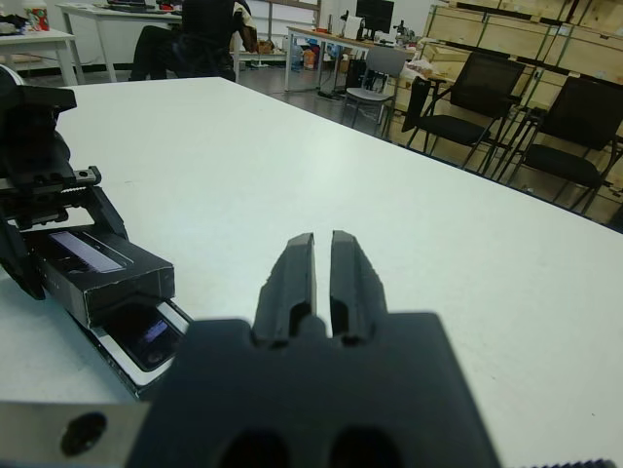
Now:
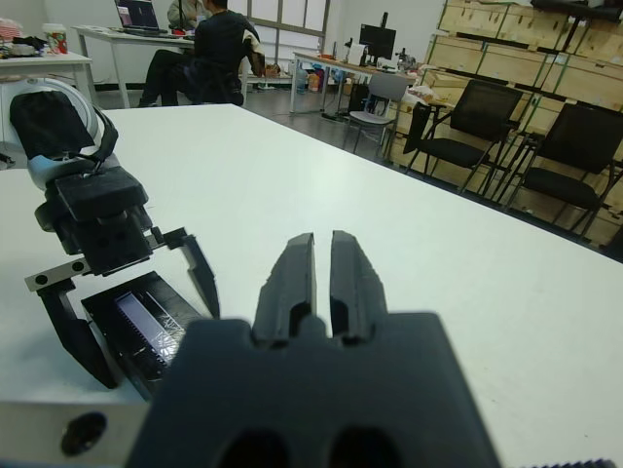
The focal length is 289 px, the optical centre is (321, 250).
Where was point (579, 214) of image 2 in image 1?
[580, 193]
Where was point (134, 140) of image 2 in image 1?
[119, 115]
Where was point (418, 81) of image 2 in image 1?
[417, 55]
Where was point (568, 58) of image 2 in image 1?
[572, 29]
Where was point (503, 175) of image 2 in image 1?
[504, 152]
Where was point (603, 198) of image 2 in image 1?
[604, 175]
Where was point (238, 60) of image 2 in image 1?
[228, 35]
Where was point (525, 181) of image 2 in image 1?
[526, 159]
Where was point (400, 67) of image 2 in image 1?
[398, 41]
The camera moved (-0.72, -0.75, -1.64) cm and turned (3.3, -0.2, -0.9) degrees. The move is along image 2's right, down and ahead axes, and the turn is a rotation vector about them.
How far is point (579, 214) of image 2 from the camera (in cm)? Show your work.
Match in image 1: (580, 193)
Lens distortion: small
Without the rotation = (580, 193) rotated by (-3.3, 0.2, 0.9) degrees = (580, 214)
Shift in x = 580 - 579 = 1 px, too small to triangulate
Depth ≈ 180.8 cm
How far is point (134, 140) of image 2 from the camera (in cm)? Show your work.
Match in image 1: (119, 115)
Lens distortion: small
Without the rotation = (119, 115) rotated by (-3.3, 0.2, 0.9) degrees = (127, 132)
Shift in y = 132 - 140 = -8 px, too small to triangulate
Depth ≈ 53.7 cm
